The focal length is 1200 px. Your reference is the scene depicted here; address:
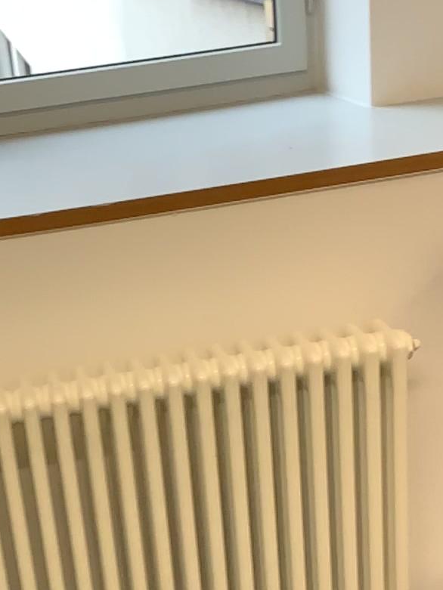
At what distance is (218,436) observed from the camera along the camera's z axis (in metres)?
1.96

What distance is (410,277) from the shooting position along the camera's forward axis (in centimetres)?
211

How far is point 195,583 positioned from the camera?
205cm

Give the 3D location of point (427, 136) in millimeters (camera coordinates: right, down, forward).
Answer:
(360, -276, 2205)

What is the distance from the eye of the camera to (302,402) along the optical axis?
1.95 metres

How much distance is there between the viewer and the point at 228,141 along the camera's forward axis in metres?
2.34

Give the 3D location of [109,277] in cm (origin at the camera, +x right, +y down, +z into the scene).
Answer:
(-18, -3, 198)

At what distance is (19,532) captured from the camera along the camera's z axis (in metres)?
1.94

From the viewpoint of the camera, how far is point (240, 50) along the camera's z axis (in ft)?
9.06

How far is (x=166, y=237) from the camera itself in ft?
6.50

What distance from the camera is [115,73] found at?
2.70 metres
